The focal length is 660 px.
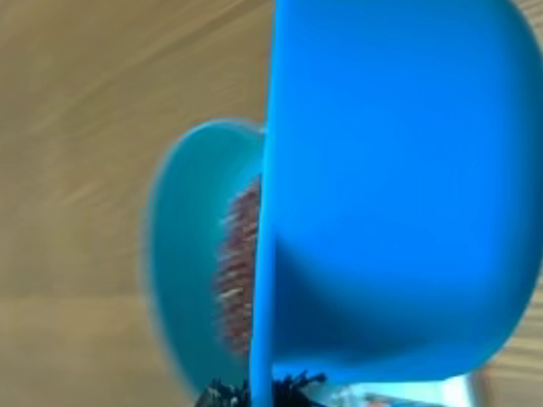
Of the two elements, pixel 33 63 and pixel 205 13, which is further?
pixel 33 63

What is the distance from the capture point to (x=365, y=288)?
0.316ft

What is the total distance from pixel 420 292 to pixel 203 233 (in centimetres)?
33.1

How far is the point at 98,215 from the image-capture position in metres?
0.670

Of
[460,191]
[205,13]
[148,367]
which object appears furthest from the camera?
[148,367]

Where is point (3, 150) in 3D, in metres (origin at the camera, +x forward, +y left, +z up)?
(0.857, 0.352, 0.070)

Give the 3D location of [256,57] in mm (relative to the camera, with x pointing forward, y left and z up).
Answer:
(472, 11, 106)

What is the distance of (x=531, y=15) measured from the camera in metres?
0.320

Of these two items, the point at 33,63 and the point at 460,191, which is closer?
the point at 460,191

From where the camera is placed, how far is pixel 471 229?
0.313ft

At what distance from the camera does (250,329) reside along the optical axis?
0.405 m

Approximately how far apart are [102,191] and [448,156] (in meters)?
0.601

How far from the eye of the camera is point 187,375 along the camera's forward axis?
391 millimetres

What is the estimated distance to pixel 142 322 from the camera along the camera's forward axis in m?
0.619

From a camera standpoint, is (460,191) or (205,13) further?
(205,13)

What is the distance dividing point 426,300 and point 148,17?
526mm

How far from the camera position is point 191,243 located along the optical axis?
419 mm

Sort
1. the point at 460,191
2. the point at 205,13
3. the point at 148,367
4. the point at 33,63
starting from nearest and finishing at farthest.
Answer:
1. the point at 460,191
2. the point at 205,13
3. the point at 148,367
4. the point at 33,63

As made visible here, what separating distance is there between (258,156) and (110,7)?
31.4cm

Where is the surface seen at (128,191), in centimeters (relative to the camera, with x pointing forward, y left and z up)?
(62.1, 13.5, 1.2)

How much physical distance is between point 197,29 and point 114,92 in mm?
143

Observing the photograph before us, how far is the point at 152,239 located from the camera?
407 mm

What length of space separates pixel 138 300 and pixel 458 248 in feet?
1.820
